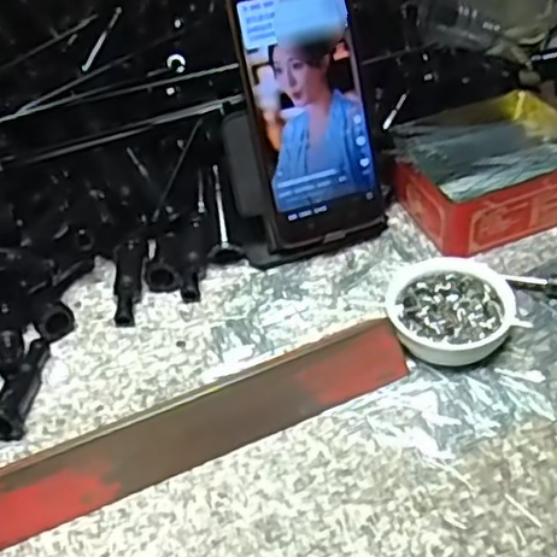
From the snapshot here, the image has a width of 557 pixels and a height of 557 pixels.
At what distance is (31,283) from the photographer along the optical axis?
0.496 m

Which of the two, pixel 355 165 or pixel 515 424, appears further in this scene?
pixel 355 165

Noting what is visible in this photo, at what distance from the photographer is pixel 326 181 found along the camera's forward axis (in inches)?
20.49

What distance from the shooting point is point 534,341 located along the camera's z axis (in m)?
0.471

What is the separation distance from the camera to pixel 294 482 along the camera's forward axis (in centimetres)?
41.3

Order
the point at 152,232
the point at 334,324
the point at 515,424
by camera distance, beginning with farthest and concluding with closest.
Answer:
1. the point at 152,232
2. the point at 334,324
3. the point at 515,424

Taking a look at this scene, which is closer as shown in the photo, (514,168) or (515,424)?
(515,424)

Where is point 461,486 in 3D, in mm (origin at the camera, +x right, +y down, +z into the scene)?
(94, 107, 403)

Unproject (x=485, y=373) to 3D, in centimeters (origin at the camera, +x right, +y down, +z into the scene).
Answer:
(12.0, 5.5, 45.4)

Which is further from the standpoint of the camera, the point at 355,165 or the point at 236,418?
the point at 355,165

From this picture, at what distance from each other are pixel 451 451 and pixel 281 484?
0.303ft

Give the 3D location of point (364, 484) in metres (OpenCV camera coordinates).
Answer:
(0.045, 0.108, 0.409)

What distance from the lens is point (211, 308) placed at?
0.517 m

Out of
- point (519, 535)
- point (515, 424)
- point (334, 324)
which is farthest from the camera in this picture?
point (334, 324)

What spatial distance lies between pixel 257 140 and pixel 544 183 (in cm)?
19.4

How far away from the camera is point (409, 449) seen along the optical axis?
42.3cm

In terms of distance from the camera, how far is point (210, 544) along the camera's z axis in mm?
392

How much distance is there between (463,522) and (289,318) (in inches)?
6.74

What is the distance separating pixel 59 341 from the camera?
1.652ft

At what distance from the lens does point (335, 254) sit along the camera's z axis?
1.784ft

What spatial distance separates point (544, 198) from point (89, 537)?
13.93 inches

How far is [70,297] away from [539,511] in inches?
12.86

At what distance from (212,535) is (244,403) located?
74mm
